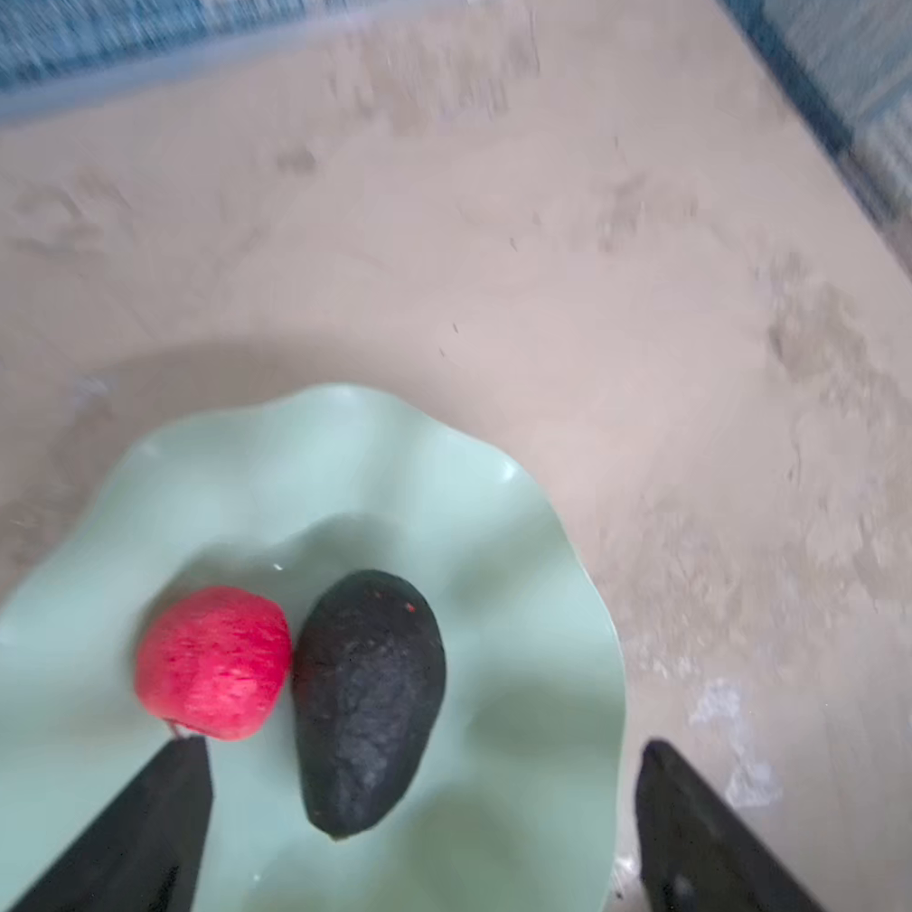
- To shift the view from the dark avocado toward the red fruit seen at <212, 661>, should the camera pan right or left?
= left
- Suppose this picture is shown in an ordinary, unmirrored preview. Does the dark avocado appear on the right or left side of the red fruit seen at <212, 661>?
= right
